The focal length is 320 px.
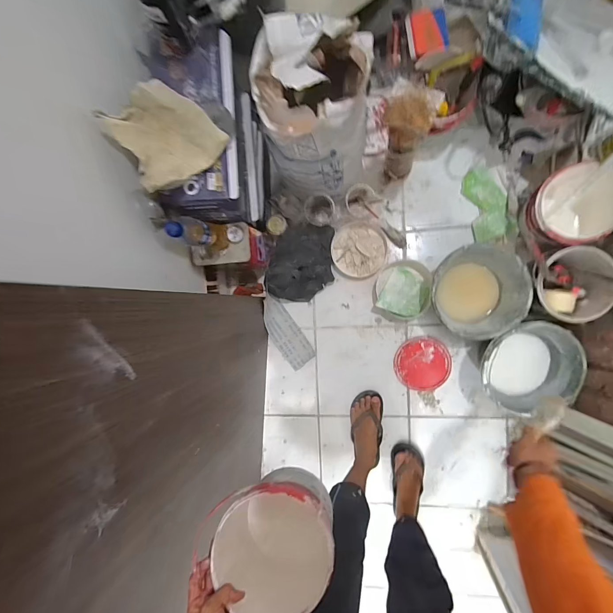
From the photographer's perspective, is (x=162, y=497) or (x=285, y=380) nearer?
(x=162, y=497)

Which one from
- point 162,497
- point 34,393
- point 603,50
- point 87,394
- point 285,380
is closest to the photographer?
point 34,393

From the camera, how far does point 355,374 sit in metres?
1.094

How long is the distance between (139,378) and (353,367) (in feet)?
2.434

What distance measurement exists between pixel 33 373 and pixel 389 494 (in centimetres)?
108.7

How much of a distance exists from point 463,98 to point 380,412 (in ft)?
3.054

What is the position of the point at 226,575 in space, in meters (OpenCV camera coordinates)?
(-0.119, 0.408, 0.471)

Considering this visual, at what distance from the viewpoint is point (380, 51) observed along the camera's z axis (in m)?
1.010

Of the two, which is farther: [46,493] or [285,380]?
[285,380]

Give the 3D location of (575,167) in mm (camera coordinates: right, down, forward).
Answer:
(724, -372, 857)

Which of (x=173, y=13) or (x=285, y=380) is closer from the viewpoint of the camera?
(x=173, y=13)

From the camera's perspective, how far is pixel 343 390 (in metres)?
1.105

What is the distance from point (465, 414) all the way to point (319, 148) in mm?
903

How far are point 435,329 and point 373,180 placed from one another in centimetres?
53.2

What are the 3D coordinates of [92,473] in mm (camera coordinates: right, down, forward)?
(-267, 211, 405)

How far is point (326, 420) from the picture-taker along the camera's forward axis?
1109 mm

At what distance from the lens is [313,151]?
2.399 feet

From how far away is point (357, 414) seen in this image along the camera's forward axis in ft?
3.436

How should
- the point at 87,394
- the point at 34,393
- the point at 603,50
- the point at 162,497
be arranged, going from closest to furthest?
the point at 34,393
the point at 87,394
the point at 162,497
the point at 603,50

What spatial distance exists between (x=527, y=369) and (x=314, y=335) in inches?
26.14

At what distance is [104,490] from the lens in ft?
1.395

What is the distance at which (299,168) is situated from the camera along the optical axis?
0.818m

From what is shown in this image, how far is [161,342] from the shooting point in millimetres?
542
